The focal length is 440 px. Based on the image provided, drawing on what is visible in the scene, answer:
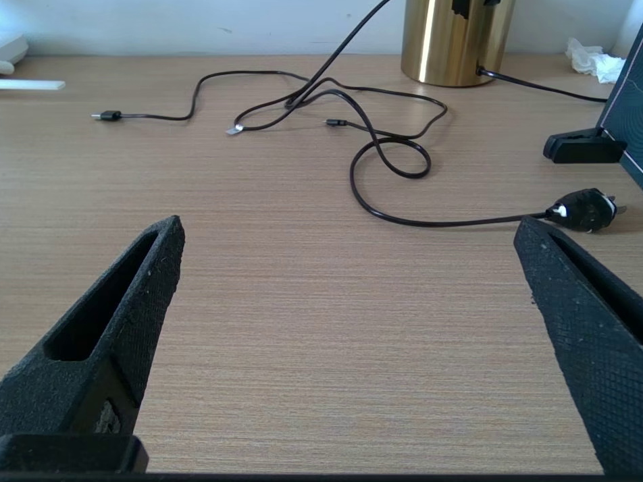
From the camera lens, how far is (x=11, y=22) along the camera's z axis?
584 mm

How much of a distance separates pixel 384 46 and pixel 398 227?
0.362m

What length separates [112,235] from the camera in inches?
12.75

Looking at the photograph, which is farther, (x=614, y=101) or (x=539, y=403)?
(x=614, y=101)

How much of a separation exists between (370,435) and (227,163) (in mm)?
272

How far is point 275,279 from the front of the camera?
29.0cm

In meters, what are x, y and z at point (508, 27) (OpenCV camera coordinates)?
(0.206, -0.236, 0.481)

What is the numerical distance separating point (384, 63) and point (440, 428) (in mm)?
479

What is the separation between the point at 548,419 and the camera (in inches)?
8.51

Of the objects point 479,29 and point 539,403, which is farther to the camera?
point 479,29

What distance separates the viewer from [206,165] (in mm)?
398

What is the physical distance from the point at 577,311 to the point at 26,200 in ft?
1.341

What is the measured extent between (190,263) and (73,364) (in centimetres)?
23.8

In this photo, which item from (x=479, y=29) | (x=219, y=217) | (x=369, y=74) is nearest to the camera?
(x=219, y=217)

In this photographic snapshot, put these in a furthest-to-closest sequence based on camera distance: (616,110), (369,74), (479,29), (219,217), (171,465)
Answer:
(369,74) > (479,29) > (616,110) > (219,217) > (171,465)

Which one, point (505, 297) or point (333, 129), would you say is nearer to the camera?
point (505, 297)

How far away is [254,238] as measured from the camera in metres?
0.321

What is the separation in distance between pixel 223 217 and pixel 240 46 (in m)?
0.359

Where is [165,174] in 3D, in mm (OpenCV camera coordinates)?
(-139, -59, 388)

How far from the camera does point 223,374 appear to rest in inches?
9.32

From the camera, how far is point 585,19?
1.817ft

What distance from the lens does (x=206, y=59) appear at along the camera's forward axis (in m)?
0.595

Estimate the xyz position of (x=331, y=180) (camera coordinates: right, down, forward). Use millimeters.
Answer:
(9, -52, 375)
